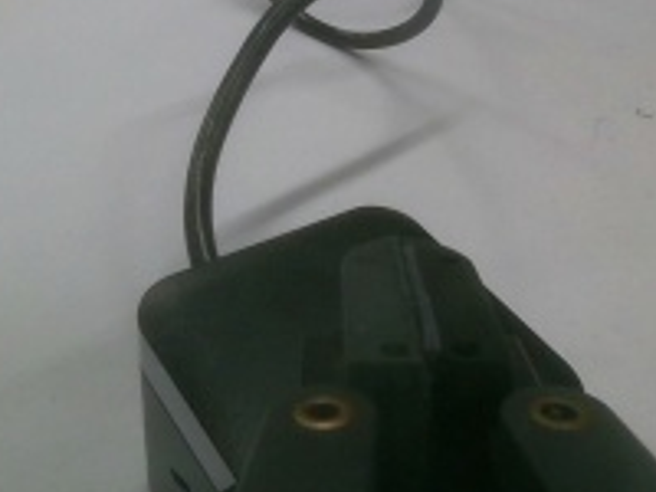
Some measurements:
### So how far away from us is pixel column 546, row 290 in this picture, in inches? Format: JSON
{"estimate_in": 8.6}

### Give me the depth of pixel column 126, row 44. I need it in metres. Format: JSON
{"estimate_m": 0.283}

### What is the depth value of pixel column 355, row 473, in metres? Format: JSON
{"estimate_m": 0.063}

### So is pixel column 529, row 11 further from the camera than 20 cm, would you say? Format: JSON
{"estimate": true}

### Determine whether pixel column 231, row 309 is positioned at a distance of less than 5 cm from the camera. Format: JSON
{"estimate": false}

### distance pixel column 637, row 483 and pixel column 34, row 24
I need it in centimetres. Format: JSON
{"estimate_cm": 28.6}

